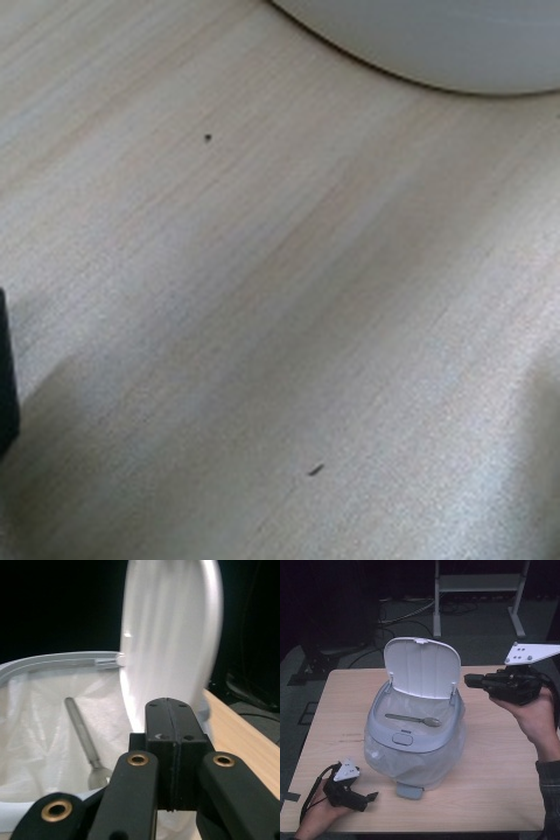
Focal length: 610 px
(1) What's the depth to the spot at (488, 4)? No need to be exact.
Solution: roughly 4 in
(2) Estimate the camera's range to the spot at (502, 245). No need to be exact.
Solution: roughly 4 in
(3) Given the spot at (409, 539) and the spot at (355, 71), return the one farther from the camera.
Solution: the spot at (355, 71)
(4) What is the direct line distance between the spot at (49, 195) and the spot at (502, 245)? No need to be exact.
Solution: roughly 3 in
